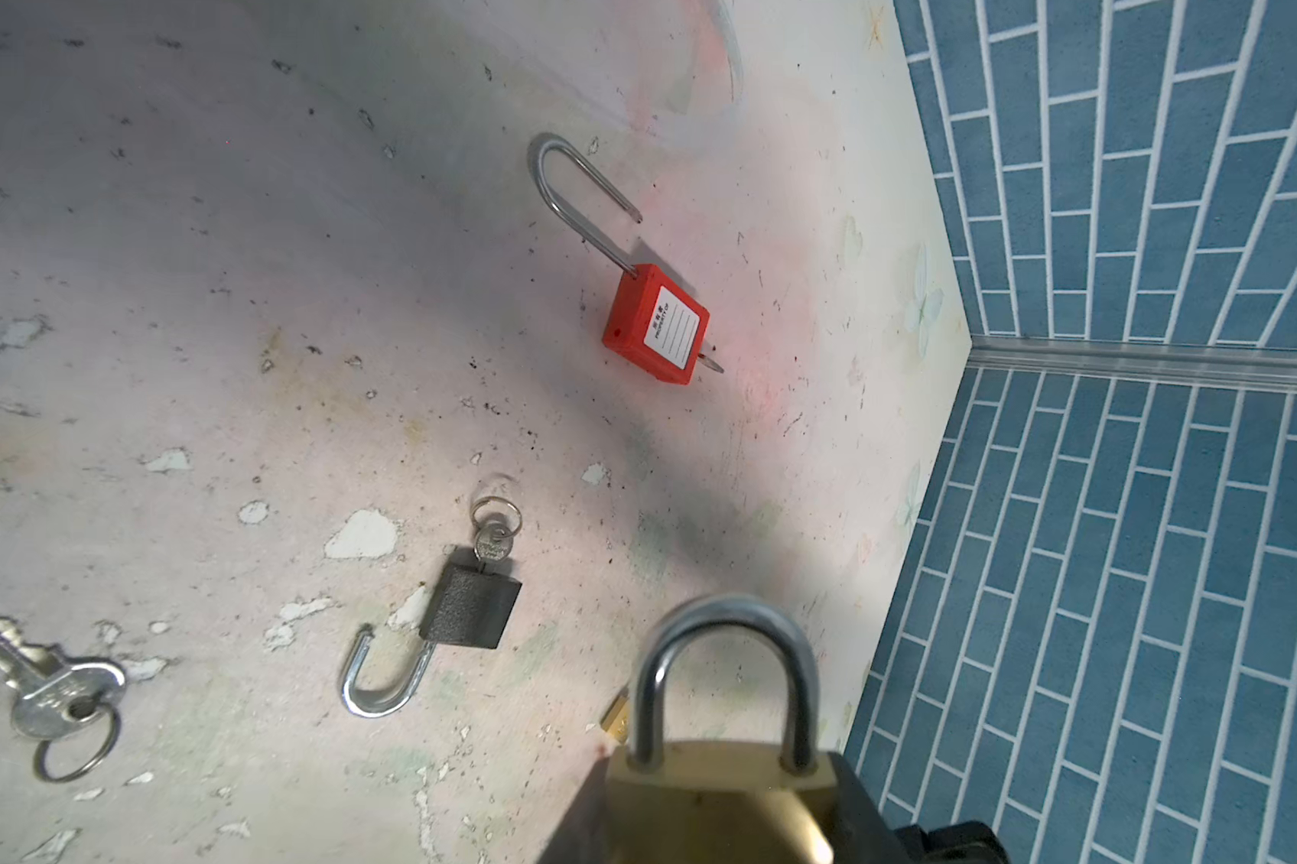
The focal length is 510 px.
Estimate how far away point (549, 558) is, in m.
0.248
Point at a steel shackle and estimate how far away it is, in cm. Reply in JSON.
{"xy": [731, 611], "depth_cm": 8.7}
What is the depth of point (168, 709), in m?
0.153
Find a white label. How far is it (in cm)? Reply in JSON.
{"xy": [675, 320], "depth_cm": 25.3}
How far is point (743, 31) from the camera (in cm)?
27.9
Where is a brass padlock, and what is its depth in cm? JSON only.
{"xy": [721, 811], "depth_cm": 7.7}
